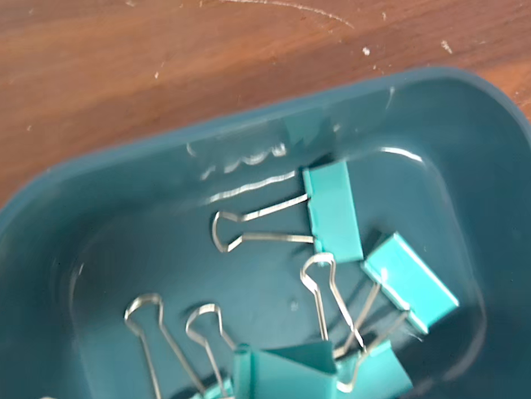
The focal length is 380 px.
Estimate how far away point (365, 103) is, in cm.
18.3
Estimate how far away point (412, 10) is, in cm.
25.5
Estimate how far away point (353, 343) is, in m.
0.215
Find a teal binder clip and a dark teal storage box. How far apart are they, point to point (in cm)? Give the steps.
Teal binder clip: at (414, 290), depth ≈ 21.6 cm
Dark teal storage box: at (102, 233), depth ≈ 19.5 cm
Offset in the image plane ≈ 17.1 cm
Depth offset = 21.6 − 19.5 = 2.1 cm
Total distance = √(offset in the image plane² + depth offset²) = √(17.1² + 2.1²) = 17.2 cm
